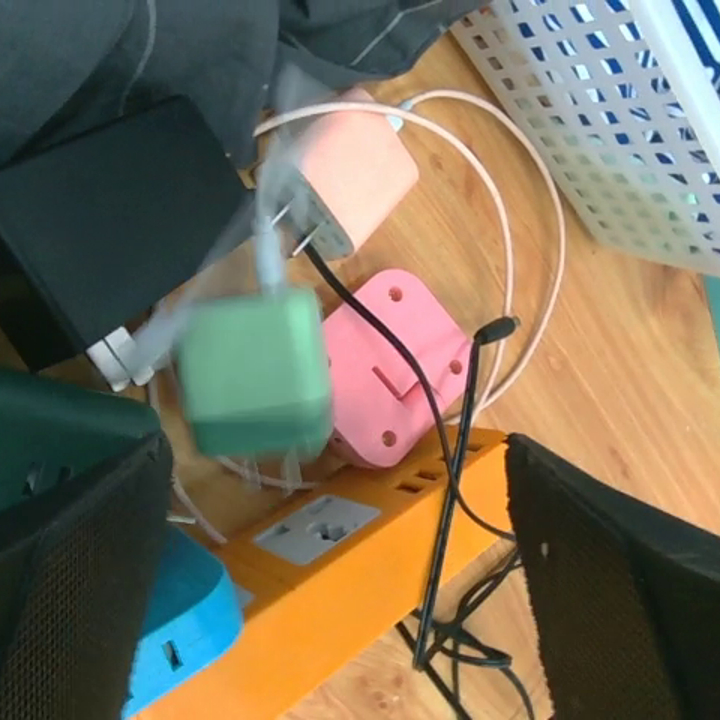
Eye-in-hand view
On the horizontal axis of the image, the black adapter located at 92,225 is positioned relative to the gripper on the left.
Vertical direction of the pink charger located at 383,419 from the black adapter located at 92,225 in the frame: down
Since the black adapter located at 92,225 won't move, the pink charger must go to the left in the image to meet it.
Left/right direction to push the green adapter located at 251,345 to the black adapter located at 92,225: left.
